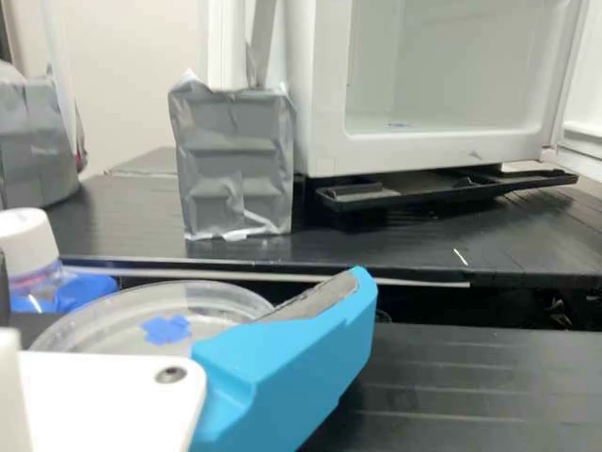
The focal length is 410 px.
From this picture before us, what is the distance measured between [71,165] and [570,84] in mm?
548

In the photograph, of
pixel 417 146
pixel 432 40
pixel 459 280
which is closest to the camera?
pixel 459 280

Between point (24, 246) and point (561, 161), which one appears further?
point (561, 161)

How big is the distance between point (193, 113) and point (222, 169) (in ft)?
0.15

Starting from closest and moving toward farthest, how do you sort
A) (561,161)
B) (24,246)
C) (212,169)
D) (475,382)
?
1. (475,382)
2. (24,246)
3. (212,169)
4. (561,161)

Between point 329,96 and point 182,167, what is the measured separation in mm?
140

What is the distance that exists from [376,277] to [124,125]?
102.8cm

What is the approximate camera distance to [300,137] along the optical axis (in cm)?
36.8

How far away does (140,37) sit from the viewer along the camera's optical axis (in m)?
1.04

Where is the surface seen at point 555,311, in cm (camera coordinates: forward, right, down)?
(29.1, 17.6, 6.0)

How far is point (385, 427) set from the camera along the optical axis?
0.486ft

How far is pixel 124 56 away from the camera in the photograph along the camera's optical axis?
1.05 meters

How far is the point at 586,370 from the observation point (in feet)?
0.59

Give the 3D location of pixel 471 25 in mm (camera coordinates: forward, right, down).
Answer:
(558, 224, -269)

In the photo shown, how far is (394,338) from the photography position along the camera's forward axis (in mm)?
198

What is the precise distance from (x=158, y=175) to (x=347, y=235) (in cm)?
32.4

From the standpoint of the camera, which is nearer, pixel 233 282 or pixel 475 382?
pixel 475 382

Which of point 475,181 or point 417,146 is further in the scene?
point 475,181

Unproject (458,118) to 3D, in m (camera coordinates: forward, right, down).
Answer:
(0.589, 0.219, -0.154)

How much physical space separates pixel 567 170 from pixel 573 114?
0.241 ft

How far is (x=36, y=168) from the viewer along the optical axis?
0.39m

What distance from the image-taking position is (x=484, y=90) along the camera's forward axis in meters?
0.55

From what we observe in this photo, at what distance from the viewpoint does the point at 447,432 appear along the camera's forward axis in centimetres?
14.7
